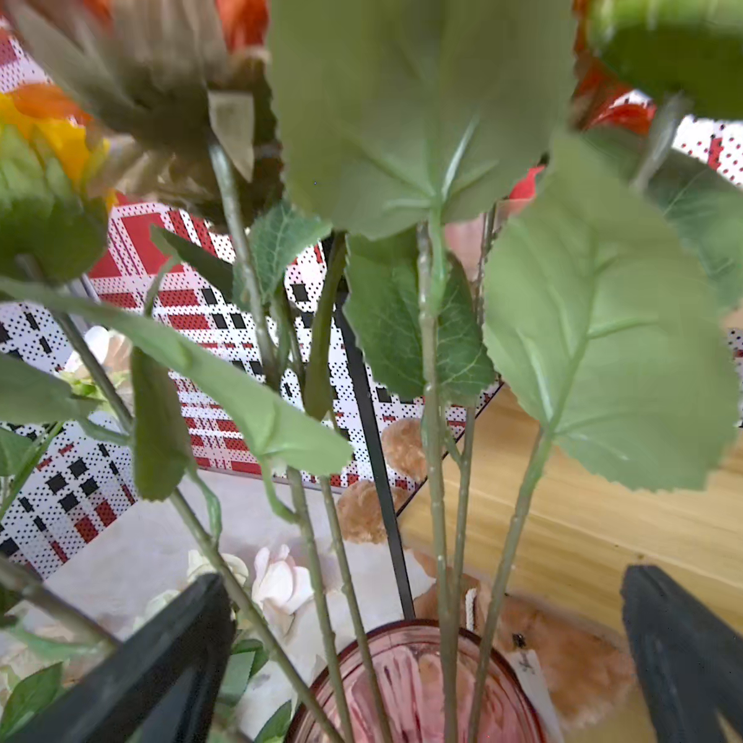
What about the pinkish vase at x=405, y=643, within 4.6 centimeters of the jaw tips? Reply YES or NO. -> NO.
